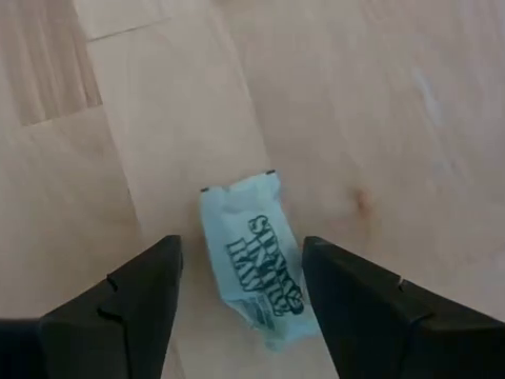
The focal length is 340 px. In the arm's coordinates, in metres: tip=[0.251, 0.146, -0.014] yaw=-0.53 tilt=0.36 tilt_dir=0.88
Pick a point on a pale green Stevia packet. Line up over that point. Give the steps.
Pale green Stevia packet: pixel (257, 264)
Going straight down, the gripper lands at: (240, 248)
Gap right in the picture ≈ 0.003 m
Gap up in the picture ≈ -0.004 m
Picture right, in the arm's axes = (cos(yaw), sin(yaw)) = (cos(-0.53), sin(-0.53)) = (0.863, -0.506)
Picture up, in the arm's axes = (-sin(yaw), cos(yaw)) = (0.506, 0.863)
Move = gap right × picture right + gap up × picture up = 0.003 × (0.863, -0.506) + (-0.004) × (0.506, 0.863) = (0.001, -0.005) m
Goal = tip + move = (0.251, 0.146) + (0.001, -0.005) = (0.252, 0.141) m
Distance to move = √(0.001² + (-0.005)²) = 0.005 m
Lined up to begin with (within 0.02 m)? 0.005 < 0.02, so yes
